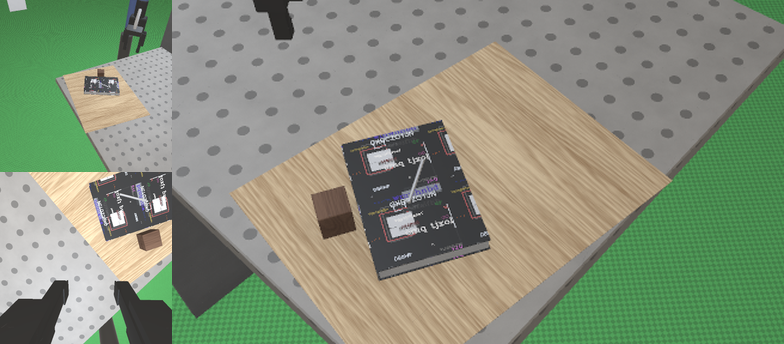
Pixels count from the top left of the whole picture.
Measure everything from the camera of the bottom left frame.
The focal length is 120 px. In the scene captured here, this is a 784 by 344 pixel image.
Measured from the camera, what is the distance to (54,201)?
27.1 centimetres

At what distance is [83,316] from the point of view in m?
0.34

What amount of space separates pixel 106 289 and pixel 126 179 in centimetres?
25.1

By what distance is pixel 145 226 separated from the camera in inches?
10.29

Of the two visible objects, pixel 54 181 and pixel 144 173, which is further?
pixel 54 181

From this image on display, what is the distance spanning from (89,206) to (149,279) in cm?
23.1

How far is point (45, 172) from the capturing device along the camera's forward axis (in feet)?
0.85

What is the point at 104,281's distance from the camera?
0.31 meters

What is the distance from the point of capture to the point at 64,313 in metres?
0.34

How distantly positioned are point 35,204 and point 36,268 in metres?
0.14

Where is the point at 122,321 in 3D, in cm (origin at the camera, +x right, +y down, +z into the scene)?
(37.7, 64.8, 125.4)

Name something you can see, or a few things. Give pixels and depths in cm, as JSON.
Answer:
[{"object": "cube", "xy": [149, 239], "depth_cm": 25.0}, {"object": "book", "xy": [134, 211], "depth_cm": 25.5}]

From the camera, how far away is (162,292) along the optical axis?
1.17 metres

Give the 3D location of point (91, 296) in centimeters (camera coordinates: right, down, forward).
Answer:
(1.5, 10.1, 32.4)

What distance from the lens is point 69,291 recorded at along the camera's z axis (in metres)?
0.32

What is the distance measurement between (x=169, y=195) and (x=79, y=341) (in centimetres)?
43.1

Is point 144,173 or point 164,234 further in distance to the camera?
point 164,234
